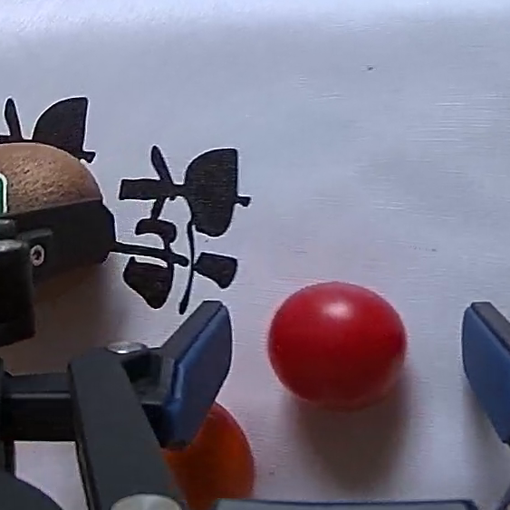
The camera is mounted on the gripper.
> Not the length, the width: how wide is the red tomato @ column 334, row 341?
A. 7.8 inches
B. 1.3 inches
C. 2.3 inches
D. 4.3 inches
B. 1.3 inches
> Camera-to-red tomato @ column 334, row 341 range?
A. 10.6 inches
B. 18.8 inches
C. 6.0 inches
C. 6.0 inches
